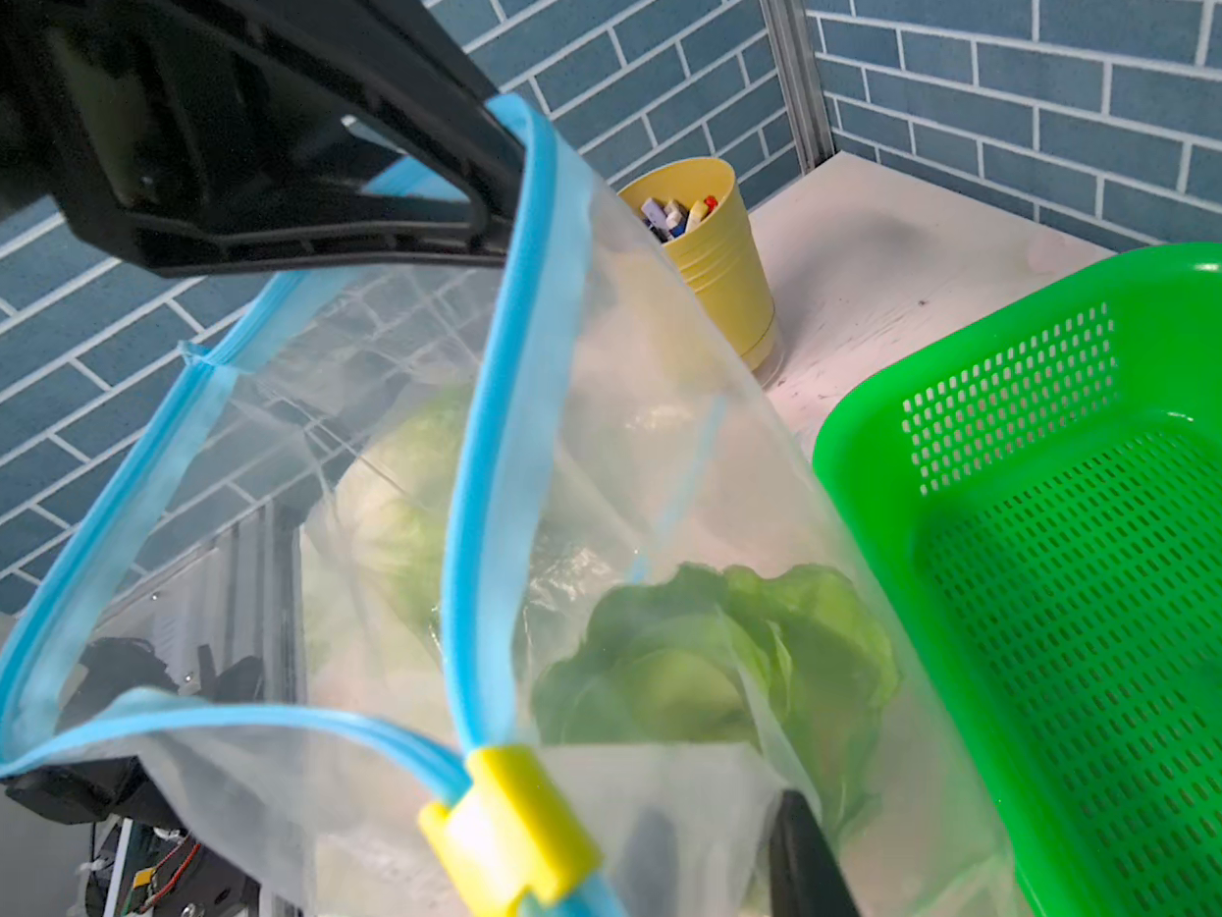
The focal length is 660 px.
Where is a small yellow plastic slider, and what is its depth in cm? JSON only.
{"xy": [514, 847], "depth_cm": 6.9}
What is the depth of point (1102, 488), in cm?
39.7
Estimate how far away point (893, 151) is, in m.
0.709
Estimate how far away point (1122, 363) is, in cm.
40.0
